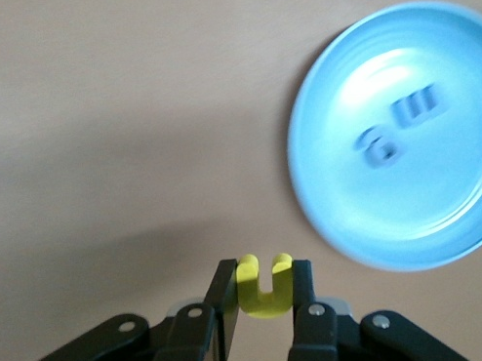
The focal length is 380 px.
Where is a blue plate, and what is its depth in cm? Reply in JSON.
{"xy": [415, 137], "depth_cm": 29.4}
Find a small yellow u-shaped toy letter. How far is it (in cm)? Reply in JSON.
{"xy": [261, 304], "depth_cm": 15.1}
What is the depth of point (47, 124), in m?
0.253
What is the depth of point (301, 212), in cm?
29.2
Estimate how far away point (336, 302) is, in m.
0.273
